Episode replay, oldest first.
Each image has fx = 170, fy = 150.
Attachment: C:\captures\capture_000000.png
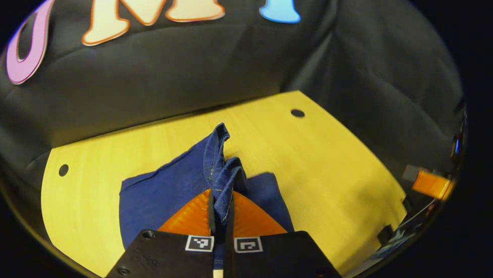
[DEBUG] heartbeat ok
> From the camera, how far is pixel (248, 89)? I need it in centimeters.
50.1 centimeters.
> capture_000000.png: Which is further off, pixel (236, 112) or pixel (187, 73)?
Pixel (236, 112).
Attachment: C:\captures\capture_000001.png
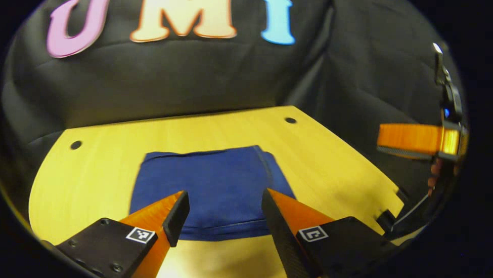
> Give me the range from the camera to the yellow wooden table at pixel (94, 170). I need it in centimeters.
28.5 centimeters.
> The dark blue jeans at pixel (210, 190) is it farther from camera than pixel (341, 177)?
No.
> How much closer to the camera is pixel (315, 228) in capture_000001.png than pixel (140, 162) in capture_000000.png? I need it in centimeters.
27.8 centimeters.
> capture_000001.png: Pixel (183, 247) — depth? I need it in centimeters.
20.6 centimeters.
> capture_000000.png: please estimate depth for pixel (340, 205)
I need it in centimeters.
32.0 centimeters.
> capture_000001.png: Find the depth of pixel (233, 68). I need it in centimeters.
52.9 centimeters.
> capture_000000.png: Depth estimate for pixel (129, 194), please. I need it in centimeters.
26.3 centimeters.
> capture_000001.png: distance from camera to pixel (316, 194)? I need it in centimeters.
35.0 centimeters.
